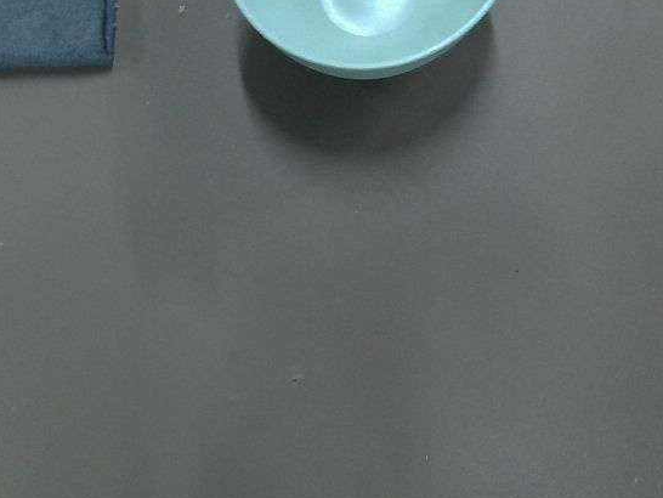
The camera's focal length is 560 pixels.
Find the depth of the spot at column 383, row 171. Depth: 0.294 m.
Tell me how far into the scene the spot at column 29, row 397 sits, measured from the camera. I'd estimate 0.304 m.
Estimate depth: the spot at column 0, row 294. Somewhere near 0.309 m.
